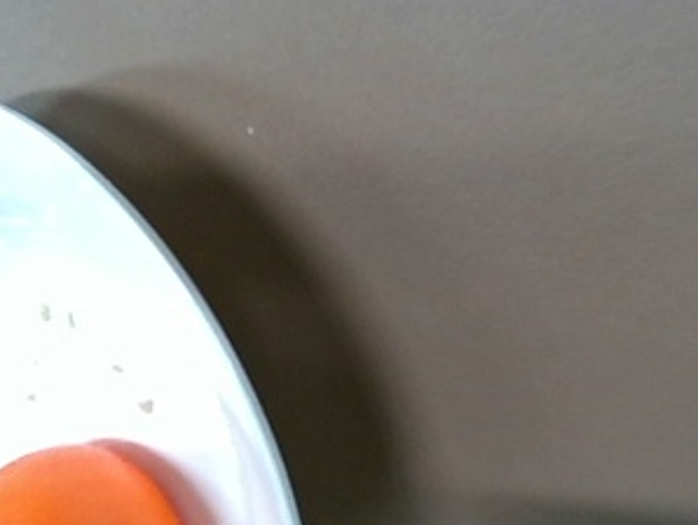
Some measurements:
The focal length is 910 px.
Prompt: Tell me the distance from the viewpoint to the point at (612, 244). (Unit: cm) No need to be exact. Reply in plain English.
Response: I'd estimate 17 centimetres.

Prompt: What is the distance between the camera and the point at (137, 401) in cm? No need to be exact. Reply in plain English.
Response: 27 centimetres from the camera.

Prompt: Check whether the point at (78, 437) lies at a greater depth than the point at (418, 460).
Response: Yep

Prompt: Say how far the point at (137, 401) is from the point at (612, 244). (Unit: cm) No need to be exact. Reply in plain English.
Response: Looks like 16 centimetres.

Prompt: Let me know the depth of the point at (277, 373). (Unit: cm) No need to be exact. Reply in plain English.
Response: Approximately 23 centimetres.

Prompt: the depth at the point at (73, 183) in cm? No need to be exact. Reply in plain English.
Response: 23 centimetres.

